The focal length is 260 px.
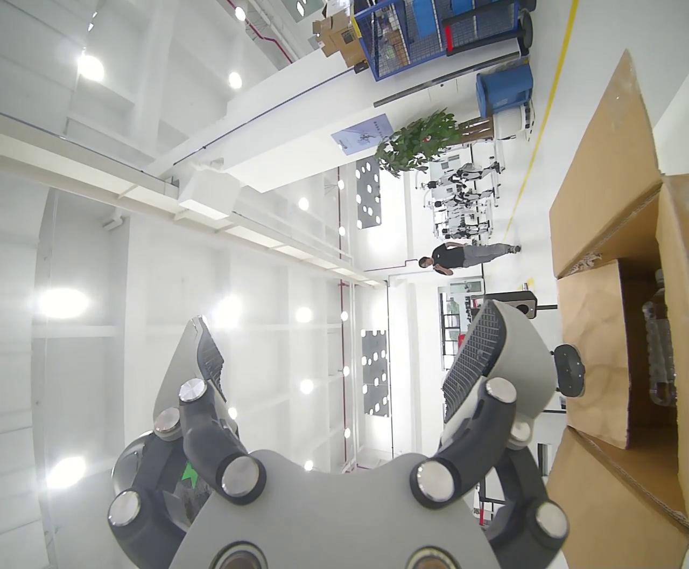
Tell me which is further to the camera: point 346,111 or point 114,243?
point 114,243

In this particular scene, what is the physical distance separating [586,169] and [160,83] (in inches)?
323.59

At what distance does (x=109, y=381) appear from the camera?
498.1 centimetres

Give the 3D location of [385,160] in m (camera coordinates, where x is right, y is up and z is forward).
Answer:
(0.584, 1.574, 3.260)

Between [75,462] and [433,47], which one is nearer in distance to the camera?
[433,47]

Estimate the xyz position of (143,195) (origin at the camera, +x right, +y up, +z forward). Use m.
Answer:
(-3.743, 1.732, 4.879)

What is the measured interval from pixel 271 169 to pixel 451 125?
2903mm

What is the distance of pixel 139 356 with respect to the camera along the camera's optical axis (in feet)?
16.601

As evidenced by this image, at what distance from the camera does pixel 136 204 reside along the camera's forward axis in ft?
16.589

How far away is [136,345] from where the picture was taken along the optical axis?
198.59 inches

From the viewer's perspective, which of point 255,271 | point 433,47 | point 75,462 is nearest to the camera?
point 433,47

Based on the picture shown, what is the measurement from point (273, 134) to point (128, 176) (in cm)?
281.5

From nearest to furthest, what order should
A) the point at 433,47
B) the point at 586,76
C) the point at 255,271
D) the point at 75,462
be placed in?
the point at 586,76 → the point at 433,47 → the point at 75,462 → the point at 255,271

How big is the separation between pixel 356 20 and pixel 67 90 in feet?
21.940

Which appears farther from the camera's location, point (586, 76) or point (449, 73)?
point (449, 73)

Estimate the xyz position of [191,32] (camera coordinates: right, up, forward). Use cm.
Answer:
(-364.9, 629.3, 595.3)

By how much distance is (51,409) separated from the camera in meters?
4.302

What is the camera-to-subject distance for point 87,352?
4822mm

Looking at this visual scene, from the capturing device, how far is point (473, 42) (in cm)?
257.8

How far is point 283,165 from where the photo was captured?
169.89 inches

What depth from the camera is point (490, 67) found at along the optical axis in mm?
2711

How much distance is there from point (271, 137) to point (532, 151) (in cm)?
350.8

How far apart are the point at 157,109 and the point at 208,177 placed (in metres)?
2.781
